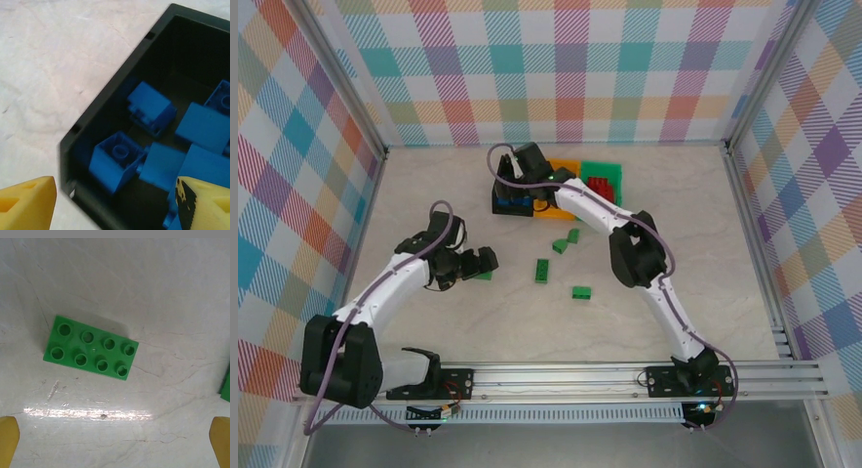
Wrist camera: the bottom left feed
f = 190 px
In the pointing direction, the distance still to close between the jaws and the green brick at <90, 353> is 5.3 cm.
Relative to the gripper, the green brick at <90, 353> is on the left.
